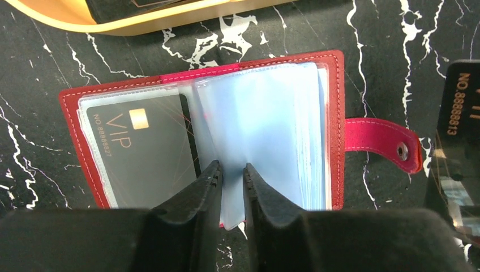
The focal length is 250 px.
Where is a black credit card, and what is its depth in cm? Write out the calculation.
Pixel: (142, 130)
Edge pixels: (101, 161), (194, 142)
Span in the image = √((194 - 101)² + (161 - 142)²) = 95 px
True span ≈ 5.5 cm
Depth = focal length × true span / span in the image = 250 × 5.5 / 95 = 14.5 cm
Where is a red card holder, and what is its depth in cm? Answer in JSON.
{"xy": [372, 135], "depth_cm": 13.5}
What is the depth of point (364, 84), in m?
0.143
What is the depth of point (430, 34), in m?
0.136
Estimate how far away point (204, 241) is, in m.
0.064
